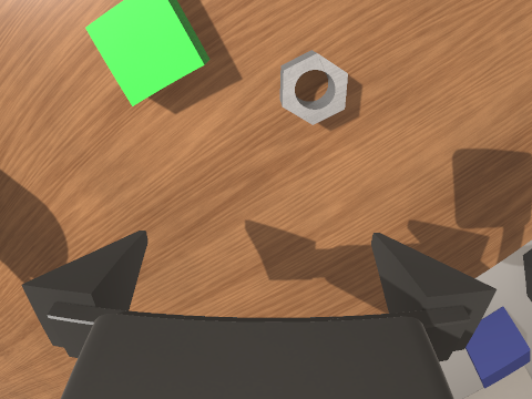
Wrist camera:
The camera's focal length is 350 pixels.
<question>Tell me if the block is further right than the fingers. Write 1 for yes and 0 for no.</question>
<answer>0</answer>
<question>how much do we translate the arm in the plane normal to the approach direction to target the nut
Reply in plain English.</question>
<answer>The sideways and vertical offset from the gripper's axis to the nut is 2.7 cm to the right and 4.0 cm up.</answer>
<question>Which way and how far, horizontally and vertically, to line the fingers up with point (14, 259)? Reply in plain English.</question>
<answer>Pointing the fingers straight at point (14, 259) calls for a shift of 16.5 cm to the left and 5.5 cm down.</answer>
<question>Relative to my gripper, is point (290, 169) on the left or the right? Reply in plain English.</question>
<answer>Horizontally, point (290, 169) is offset from the gripper to the right.</answer>
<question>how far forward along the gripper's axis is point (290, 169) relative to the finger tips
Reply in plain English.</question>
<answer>In the pointing direction, the distance still to close between the jaws and point (290, 169) is 5.0 cm.</answer>
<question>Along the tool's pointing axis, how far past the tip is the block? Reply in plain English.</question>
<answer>Measured along the approach axis, the fingertips are short of the block by 2.7 cm.</answer>
